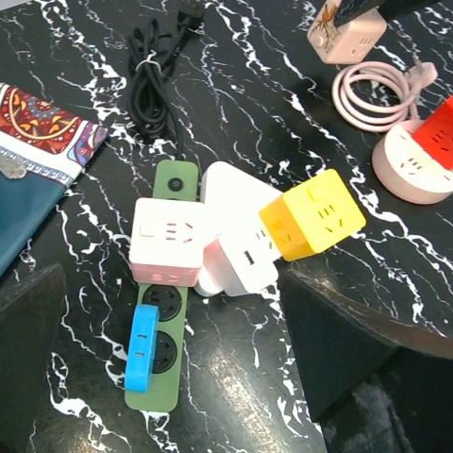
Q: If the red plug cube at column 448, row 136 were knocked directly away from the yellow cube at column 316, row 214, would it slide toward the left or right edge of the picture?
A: right
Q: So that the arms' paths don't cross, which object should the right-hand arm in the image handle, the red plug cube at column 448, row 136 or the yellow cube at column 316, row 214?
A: the red plug cube
